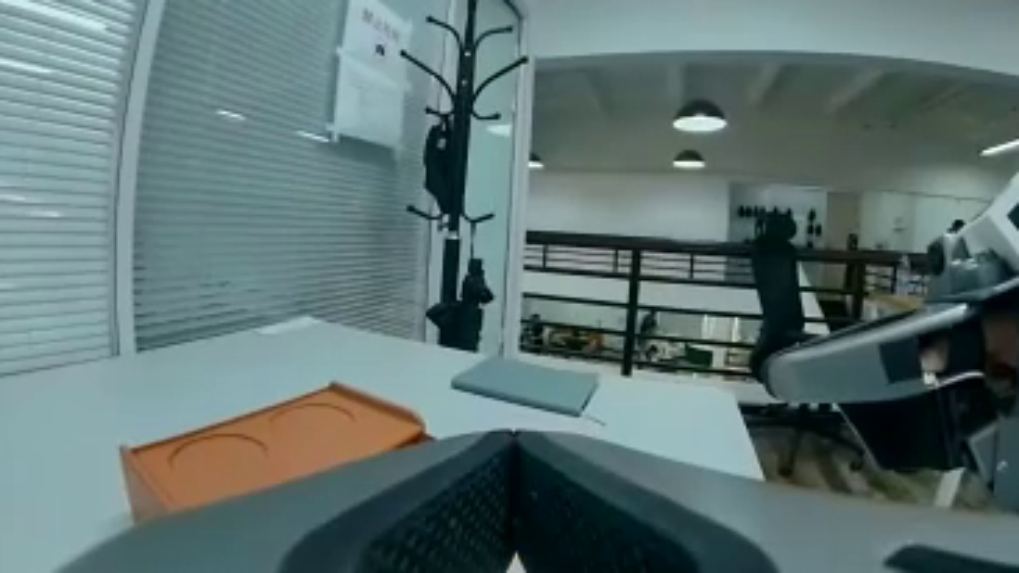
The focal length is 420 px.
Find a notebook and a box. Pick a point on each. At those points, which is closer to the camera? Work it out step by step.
Notebook: at (530, 388), depth ≈ 67.0 cm
Box: at (271, 443), depth ≈ 33.5 cm
Depths: 33.5 < 67.0
Closer: box
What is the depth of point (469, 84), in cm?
126.2
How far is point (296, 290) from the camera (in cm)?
103.4
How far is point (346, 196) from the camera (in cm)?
119.5
